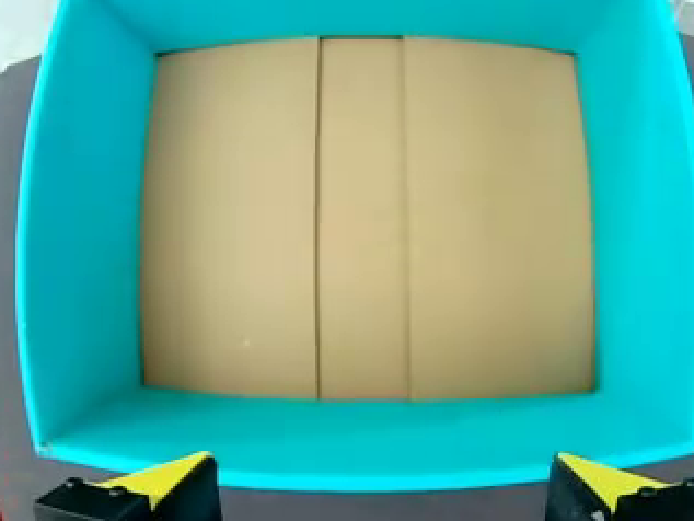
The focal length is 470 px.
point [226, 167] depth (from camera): 34.3 centimeters
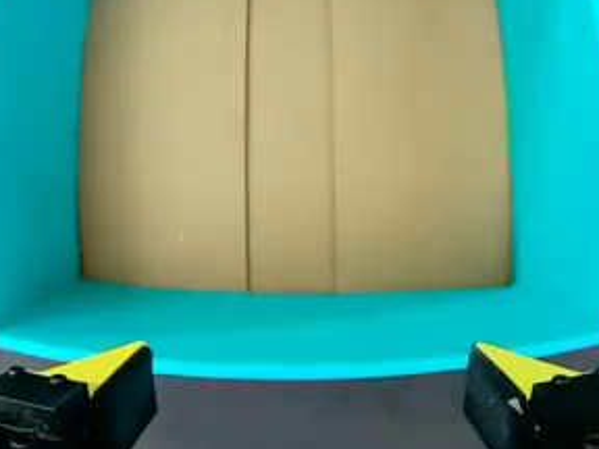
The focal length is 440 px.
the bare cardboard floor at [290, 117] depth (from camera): 32.5 centimeters
